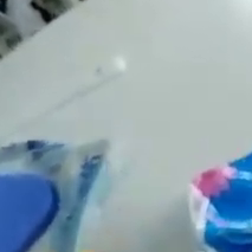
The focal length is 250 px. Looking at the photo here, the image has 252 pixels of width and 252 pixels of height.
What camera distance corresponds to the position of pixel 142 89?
31.2cm

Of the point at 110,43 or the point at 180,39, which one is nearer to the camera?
the point at 180,39

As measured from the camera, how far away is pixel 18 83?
1.871ft

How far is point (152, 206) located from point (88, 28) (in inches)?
19.43

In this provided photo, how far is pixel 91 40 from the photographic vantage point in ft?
1.676

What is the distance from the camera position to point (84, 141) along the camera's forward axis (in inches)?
11.75

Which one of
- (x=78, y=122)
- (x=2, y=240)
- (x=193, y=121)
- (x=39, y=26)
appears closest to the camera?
(x=2, y=240)

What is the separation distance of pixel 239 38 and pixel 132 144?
0.197m

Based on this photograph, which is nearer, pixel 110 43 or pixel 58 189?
pixel 58 189

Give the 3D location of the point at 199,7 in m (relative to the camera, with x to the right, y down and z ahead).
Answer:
(0.135, -0.201, 0.387)

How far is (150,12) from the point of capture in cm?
46.4

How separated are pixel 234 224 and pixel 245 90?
0.486ft

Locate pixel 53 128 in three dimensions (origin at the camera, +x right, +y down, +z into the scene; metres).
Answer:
(-0.104, 0.003, 0.352)

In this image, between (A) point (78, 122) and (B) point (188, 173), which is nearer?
(B) point (188, 173)

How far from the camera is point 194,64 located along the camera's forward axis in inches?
11.66

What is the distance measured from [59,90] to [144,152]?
0.239 meters

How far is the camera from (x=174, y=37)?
35.9 cm

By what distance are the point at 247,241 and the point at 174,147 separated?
0.120 metres

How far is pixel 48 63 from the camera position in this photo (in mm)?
554

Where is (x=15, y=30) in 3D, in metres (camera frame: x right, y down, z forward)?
(-1.205, -1.135, 2.533)

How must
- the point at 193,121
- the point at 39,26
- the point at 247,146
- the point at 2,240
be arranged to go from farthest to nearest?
1. the point at 39,26
2. the point at 193,121
3. the point at 247,146
4. the point at 2,240

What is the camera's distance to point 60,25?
2.418 feet

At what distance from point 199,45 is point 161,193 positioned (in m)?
0.209
